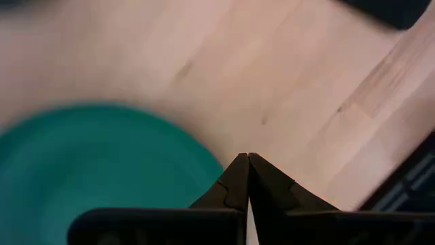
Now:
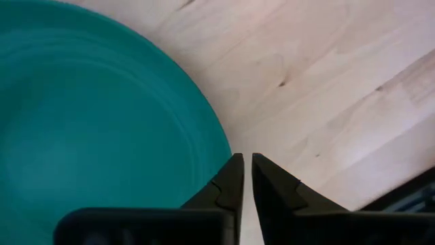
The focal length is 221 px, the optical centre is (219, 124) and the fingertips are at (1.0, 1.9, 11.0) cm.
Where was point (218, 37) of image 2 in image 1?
[207, 95]
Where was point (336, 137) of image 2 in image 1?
[319, 152]
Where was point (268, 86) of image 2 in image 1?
[253, 125]
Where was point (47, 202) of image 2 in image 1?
out of view
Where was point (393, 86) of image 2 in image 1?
[349, 106]
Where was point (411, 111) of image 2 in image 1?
[369, 122]
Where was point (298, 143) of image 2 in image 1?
[290, 161]
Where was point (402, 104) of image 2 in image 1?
[360, 118]
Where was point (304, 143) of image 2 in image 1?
[294, 161]
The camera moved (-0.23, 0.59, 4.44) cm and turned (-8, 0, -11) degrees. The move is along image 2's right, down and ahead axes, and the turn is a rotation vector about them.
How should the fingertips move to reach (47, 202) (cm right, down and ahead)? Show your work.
Match in image 1: out of view, so can't triangulate
Depth ≈ 20.1 cm
Right of the camera ≈ -15.9 cm
Down from the camera ≈ 7.2 cm
From the fingertips = (right, down, depth) - fingertips = (-15.9, 7.2, 20.1) - (1.0, 1.9, 11.0) = (-16.9, 5.3, 9.1) cm
Between the fingers? no
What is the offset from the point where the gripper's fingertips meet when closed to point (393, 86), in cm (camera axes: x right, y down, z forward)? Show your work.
Match in image 1: (349, 106)
Lens distortion: small
Without the rotation = (349, 106) rotated by (8, 0, 11) degrees = (355, 100)
Parallax in x = 355 - 393 = -38 px
Pixels from centre = 355 - 219 = 136 px
Depth = (focal length × move right - pixels from centre × move ahead) / parallax = (221 × (-0.23) - 136 × 4.44) / (-38) = (-50.83 - 603.84) / (-38) = -654.67 / (-38) = 17.2 cm
Right of the camera ≈ 13.7 cm
Down from the camera ≈ -3.1 cm
From the fingertips = (right, down, depth) - fingertips = (13.7, -3.1, 17.2) - (1.0, 1.9, 11.0) = (12.7, -5.0, 6.2) cm
Between the fingers? no
